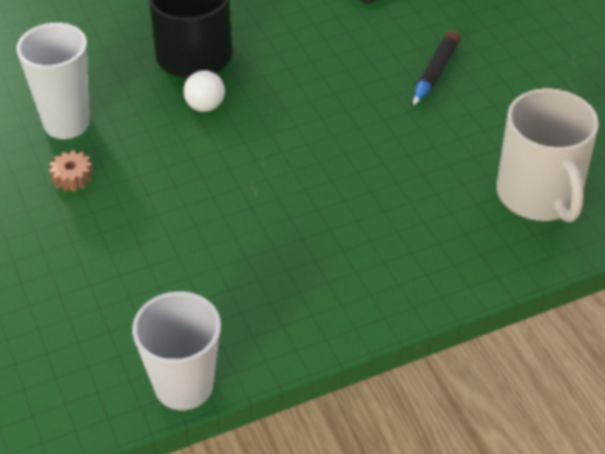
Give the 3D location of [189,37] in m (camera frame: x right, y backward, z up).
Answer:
(-0.121, -1.296, 0.202)

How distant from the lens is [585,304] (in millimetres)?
1908

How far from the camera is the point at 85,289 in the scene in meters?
1.142

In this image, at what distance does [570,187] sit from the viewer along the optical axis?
1170 mm

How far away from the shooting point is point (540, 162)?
1142 mm

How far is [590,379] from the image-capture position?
1817mm

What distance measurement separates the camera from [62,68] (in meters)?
1.196

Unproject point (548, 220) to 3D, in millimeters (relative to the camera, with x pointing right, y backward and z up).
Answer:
(239, -1198, 7)

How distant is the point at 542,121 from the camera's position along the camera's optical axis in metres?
1.209

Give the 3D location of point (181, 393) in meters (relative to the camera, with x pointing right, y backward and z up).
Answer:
(-0.102, -1.028, -0.139)

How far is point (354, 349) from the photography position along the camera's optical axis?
1.097 metres

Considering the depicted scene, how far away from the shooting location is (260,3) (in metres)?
1.427
